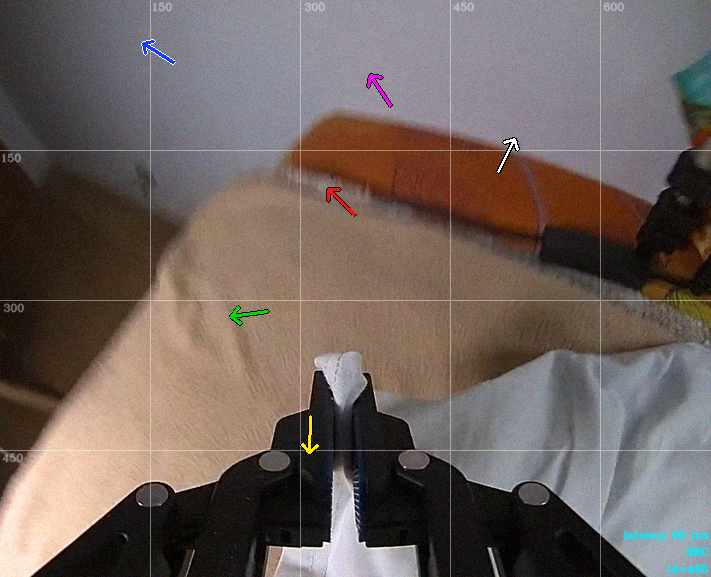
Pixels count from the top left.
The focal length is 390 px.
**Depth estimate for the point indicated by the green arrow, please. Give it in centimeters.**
18.7

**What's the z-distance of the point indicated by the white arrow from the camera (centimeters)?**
23.4

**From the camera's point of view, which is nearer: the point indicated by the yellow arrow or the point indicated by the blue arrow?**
point indicated by the yellow arrow

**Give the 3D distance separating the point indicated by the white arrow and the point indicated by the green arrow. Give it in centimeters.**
20.8

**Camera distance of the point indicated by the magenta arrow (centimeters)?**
25.2

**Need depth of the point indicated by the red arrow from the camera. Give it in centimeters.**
22.3

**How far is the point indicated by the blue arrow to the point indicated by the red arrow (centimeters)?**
30.9

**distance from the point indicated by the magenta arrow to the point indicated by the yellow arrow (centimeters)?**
25.5

